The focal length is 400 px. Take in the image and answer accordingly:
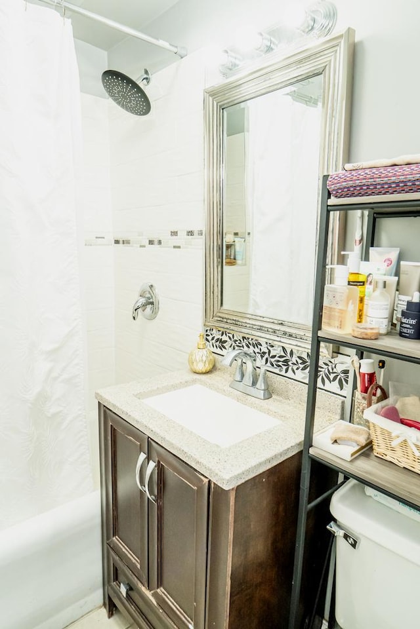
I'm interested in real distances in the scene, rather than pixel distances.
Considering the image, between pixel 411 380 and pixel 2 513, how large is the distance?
1470mm

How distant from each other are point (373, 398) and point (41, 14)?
165 centimetres

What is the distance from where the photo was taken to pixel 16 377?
1.44 m

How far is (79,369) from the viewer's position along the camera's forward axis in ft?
5.08

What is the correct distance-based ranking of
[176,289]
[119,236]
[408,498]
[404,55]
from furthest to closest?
[119,236]
[176,289]
[404,55]
[408,498]

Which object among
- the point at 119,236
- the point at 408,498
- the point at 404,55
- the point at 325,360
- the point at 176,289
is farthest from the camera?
the point at 119,236

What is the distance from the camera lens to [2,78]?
4.26 ft

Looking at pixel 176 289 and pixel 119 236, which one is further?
pixel 119 236

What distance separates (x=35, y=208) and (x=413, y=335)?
1.26 meters

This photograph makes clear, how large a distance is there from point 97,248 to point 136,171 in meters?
0.49

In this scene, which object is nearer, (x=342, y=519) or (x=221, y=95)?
(x=342, y=519)

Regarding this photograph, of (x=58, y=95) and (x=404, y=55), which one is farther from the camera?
(x=58, y=95)

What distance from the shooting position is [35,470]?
4.99 ft

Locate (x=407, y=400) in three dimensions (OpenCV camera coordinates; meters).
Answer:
(0.51, 0.22, 1.03)

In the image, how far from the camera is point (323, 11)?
1.17 meters

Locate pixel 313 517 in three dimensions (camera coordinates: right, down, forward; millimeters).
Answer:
(324, 640, 1257)

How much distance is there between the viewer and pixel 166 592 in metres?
1.25

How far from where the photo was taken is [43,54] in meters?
1.39

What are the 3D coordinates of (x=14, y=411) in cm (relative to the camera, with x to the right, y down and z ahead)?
(-71, 35, 145)

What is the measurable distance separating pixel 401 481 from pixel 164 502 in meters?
0.67

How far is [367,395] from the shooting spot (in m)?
1.10

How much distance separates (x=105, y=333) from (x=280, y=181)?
1387 mm

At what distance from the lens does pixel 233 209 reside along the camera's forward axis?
5.09 feet
